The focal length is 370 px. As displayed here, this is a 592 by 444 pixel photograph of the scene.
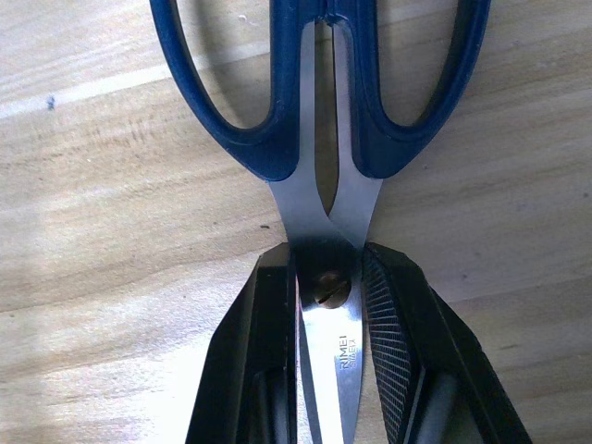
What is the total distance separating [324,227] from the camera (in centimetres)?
9.5

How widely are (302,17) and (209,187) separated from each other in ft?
0.170

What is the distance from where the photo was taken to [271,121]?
8.7 centimetres

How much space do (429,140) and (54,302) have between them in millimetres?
126

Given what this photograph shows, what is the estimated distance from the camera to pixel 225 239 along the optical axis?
10.9cm

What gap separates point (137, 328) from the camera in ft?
0.388

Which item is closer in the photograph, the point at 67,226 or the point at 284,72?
the point at 284,72

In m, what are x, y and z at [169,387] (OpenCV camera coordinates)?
(-0.041, 0.054, 0.120)

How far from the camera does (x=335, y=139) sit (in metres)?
0.093

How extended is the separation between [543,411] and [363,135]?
99 millimetres

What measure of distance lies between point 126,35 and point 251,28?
0.038 metres

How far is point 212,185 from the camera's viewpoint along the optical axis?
107 millimetres

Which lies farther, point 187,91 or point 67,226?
point 67,226

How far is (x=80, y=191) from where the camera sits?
4.45 inches

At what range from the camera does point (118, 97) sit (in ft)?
0.353

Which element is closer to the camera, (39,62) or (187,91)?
(187,91)

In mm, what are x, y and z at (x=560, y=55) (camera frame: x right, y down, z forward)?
(71, -45, 95)

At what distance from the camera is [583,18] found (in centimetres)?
9.3

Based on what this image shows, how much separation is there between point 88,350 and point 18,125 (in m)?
0.076

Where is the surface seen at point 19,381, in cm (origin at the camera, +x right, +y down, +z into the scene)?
(-9.5, 5.5, 12.6)

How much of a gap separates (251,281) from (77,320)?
0.254 feet
